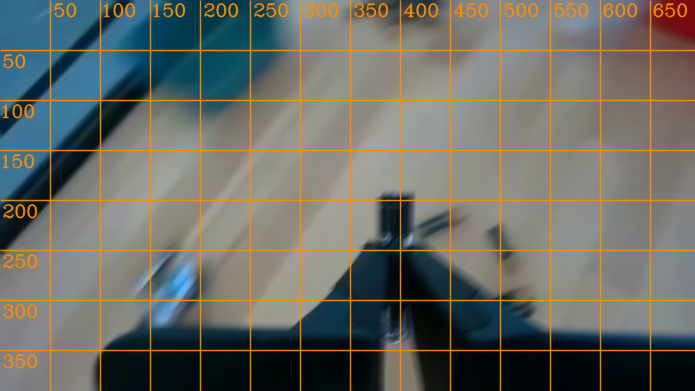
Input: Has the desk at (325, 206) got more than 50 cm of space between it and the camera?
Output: No.
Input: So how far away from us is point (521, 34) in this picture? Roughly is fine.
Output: 39 cm.
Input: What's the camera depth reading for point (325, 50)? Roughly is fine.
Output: 40 cm.
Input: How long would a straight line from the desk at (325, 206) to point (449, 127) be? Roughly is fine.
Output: 15 cm.
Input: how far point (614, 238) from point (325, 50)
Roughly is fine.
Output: 35 cm.
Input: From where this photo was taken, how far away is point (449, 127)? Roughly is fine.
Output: 36 cm.
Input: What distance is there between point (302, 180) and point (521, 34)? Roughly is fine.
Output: 30 cm.
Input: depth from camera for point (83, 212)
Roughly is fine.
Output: 35 cm.
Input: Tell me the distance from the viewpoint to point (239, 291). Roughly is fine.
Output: 32 cm.
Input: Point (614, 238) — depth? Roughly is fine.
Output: 32 cm.
